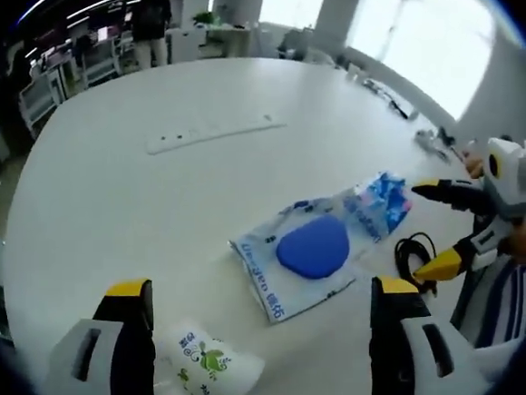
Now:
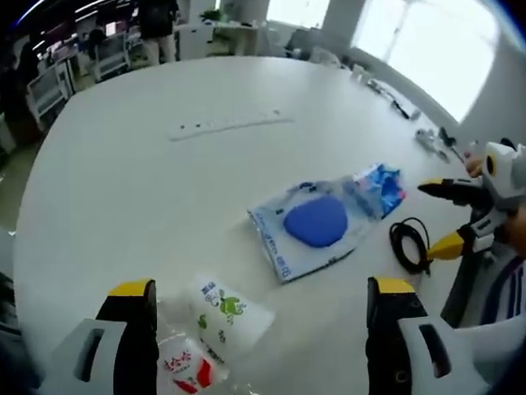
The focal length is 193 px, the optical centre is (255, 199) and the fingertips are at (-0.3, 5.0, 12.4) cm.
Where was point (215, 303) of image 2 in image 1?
[195, 358]
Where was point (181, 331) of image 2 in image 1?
[165, 380]
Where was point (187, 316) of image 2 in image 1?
[167, 367]
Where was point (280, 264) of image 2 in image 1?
[271, 303]
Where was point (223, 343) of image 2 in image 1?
out of view
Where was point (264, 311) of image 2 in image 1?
[252, 362]
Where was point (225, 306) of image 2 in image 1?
[206, 361]
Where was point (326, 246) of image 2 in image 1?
[324, 277]
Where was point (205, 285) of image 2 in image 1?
[183, 337]
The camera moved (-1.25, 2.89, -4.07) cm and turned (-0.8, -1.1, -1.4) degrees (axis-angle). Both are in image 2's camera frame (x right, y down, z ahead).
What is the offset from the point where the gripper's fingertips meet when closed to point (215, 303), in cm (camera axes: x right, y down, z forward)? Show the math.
Match in image 1: (195, 358)
Lens distortion: too large to triangulate
Depth ≈ 15.0 cm
Right of the camera ≈ -3.5 cm
Down from the camera ≈ 9.1 cm
Offset = (right, down, depth) − fingertips = (-3.5, 9.1, 15.0) − (-0.3, 5.0, 12.4) = (-3.2, 4.1, 2.6) cm
If I closed now, would that point be between the fingertips? no
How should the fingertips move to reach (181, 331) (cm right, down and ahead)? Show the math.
Match in image 1: (165, 380)
Lens distortion: too large to triangulate
Depth ≈ 13.9 cm
Right of the camera ≈ -6.9 cm
Down from the camera ≈ 12.3 cm
Offset = (right, down, depth) − fingertips = (-6.9, 12.3, 13.9) − (-0.3, 5.0, 12.4) = (-6.6, 7.3, 1.5) cm
If I closed now, would that point be between the fingertips? no
